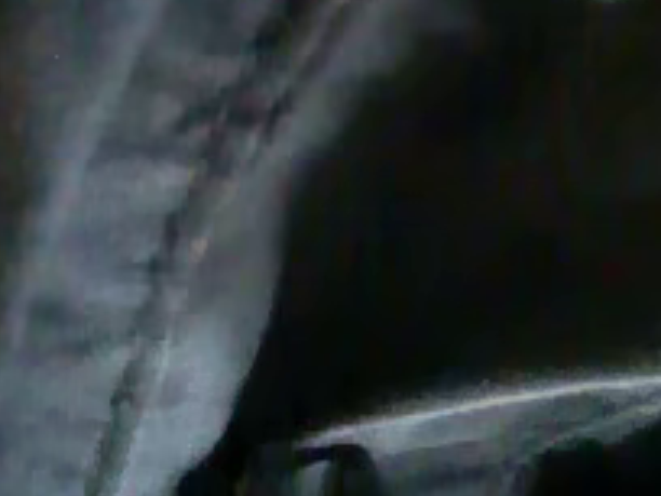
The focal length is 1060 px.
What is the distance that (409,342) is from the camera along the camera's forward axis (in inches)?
3.81

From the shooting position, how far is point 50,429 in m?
0.081

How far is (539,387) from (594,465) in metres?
0.022

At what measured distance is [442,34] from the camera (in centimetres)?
9.5

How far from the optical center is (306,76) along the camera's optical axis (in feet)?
0.287

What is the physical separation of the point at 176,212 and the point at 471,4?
3.4cm

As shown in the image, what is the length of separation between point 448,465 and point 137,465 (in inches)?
1.45

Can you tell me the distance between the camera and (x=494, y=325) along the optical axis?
0.099 metres

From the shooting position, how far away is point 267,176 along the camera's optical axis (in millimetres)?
89

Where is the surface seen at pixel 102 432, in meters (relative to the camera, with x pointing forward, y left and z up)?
(0.082, 0.018, -0.014)

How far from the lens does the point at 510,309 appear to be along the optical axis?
99mm

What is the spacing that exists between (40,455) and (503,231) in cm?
4.6

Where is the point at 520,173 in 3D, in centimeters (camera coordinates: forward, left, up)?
(9.9, -1.8, 0.7)

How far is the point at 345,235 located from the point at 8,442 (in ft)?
0.108

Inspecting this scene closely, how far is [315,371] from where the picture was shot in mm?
94

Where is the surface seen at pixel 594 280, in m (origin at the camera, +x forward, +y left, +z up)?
(0.101, -0.025, -0.003)

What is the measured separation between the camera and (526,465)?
0.115 meters
